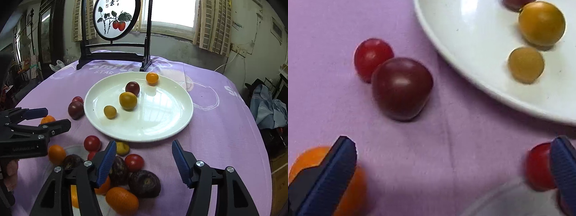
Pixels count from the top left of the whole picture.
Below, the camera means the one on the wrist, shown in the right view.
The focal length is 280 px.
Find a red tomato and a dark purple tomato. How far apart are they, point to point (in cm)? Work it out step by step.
Red tomato: pixel (371, 59), depth ≈ 19.6 cm
Dark purple tomato: pixel (401, 87), depth ≈ 17.2 cm
Offset across the image ≈ 3.2 cm
Depth offset = 19.6 - 17.2 = 2.4 cm
Total distance = sqrt(offset across the image^2 + depth offset^2) = sqrt(3.2^2 + 2.4^2) = 4.0 cm
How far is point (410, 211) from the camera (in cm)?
15.1
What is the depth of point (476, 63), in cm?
21.8
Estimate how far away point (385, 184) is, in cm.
16.0
